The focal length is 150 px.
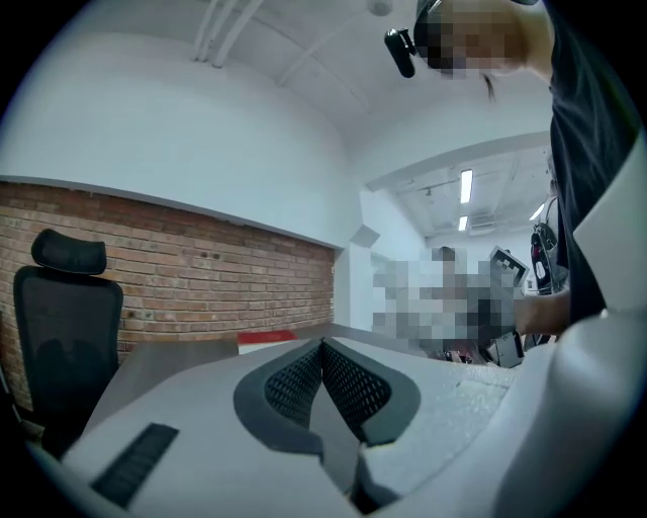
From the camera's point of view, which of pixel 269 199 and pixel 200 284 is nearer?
pixel 200 284

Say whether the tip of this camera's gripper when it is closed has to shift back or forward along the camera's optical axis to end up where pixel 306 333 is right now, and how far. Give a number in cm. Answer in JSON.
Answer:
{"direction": "forward", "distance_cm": 79.9}

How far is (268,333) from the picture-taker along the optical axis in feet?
2.35

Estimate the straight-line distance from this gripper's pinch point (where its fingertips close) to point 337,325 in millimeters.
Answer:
1117

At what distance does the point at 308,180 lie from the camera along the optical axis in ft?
4.09

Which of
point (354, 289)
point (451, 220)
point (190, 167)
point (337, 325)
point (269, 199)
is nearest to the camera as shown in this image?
point (190, 167)

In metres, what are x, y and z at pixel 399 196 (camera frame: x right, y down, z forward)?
(1.770, -1.432, 3.127)

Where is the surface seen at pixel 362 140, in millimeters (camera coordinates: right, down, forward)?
(503, -1493, 1594)

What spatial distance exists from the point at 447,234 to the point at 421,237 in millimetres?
970

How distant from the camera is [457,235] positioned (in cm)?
400.0

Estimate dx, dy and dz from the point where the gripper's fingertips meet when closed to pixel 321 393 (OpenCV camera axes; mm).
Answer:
(-9, 342, 257)

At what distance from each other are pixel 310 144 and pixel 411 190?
102.30 inches

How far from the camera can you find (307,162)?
126.1 cm

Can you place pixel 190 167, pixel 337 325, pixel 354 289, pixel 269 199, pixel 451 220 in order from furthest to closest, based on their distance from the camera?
pixel 451 220
pixel 354 289
pixel 337 325
pixel 269 199
pixel 190 167

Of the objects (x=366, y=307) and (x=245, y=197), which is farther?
(x=366, y=307)

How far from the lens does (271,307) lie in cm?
102.9

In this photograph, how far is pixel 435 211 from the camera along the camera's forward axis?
3.52m

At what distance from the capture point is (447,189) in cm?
261.1

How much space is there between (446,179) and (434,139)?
78.54 inches

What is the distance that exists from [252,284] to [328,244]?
72.8 cm

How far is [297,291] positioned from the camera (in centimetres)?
120.7

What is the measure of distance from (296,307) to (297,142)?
4.811ft

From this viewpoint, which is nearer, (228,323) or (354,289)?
(228,323)

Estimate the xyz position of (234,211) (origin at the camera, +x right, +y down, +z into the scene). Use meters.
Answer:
(-0.508, -0.274, 0.790)

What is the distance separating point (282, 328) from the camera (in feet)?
3.49

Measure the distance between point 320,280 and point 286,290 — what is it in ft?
1.24

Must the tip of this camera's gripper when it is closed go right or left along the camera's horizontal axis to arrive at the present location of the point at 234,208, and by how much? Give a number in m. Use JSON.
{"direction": "left", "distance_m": 0.519}
